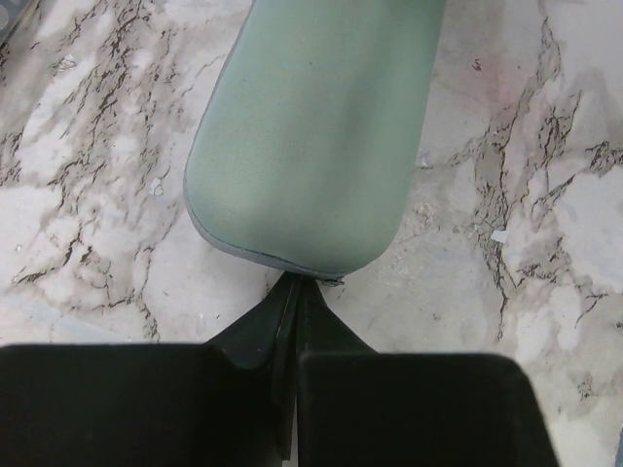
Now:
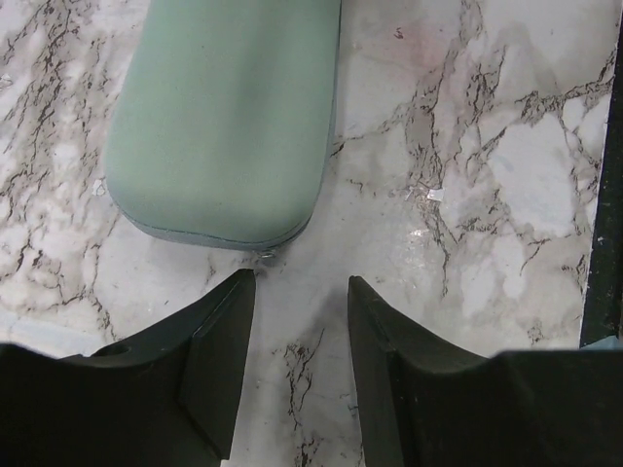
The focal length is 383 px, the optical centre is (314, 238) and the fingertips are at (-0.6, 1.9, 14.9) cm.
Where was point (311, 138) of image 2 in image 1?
[402, 171]
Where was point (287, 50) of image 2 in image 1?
[388, 76]
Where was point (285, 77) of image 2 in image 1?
[384, 104]
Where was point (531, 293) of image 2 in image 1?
[584, 347]
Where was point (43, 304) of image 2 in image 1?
[88, 303]
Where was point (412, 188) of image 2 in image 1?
[476, 226]
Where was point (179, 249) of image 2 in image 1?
[238, 263]
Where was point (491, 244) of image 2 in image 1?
[549, 293]
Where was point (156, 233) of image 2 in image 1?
[227, 250]
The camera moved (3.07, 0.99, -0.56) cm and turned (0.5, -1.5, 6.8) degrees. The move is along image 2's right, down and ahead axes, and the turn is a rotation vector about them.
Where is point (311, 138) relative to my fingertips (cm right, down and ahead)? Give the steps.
In image 1: (402, 171)
Lens distortion: small
Corrected for the turn = (402, 171) rotated by (-0.5, 1.5, -6.8) degrees = (404, 163)
Disparity in x = 404 − 311 = 93 px
Pixels from centre = 404 − 314 = 90 px
Depth = (focal length × move right − pixels from centre × move ahead) ÷ disparity = (383 × 3.07 − 90 × (-0.56)) ÷ 93 = (1175.81 − (-50.4)) ÷ 93 = 1226.21 ÷ 93 = 13.2 cm
Right of the camera = (x − centre x) × depth ÷ focal length = (311 − 314) × 13.2 ÷ 383 = -0.1 cm
Down from the camera = (y − centre y) × depth ÷ focal length = (138 − 238) × 13.2 ÷ 383 = -3.4 cm
From the fingertips = (right, down, depth) − fingertips = (-0.1, -3.4, 13.2) − (-0.6, 1.9, 14.9) = (0.5, -5.3, -1.7) cm
Between the fingers? no
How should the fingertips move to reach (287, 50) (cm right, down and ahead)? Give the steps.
In image 1: (388, 76)
Lens distortion: small
Corrected for the turn = (388, 76) rotated by (-0.5, 1.5, -6.8) degrees = (379, 71)
Disparity in x = 379 − 287 = 92 px
Pixels from centre = 379 − 314 = 65 px
Depth = (focal length × move right − pixels from centre × move ahead) ÷ disparity = (383 × 3.07 − 65 × (-0.56)) ÷ 92 = (1175.81 − (-36.4)) ÷ 92 = 1212.21 ÷ 92 = 13.2 cm
Right of the camera = (x − centre x) × depth ÷ focal length = (287 − 314) × 13.2 ÷ 383 = -0.9 cm
Down from the camera = (y − centre y) × depth ÷ focal length = (50 − 238) × 13.2 ÷ 383 = -6.5 cm
From the fingertips = (right, down, depth) − fingertips = (-0.9, -6.5, 13.2) − (-0.6, 1.9, 14.9) = (-0.3, -8.4, -1.7) cm
Between the fingers? no
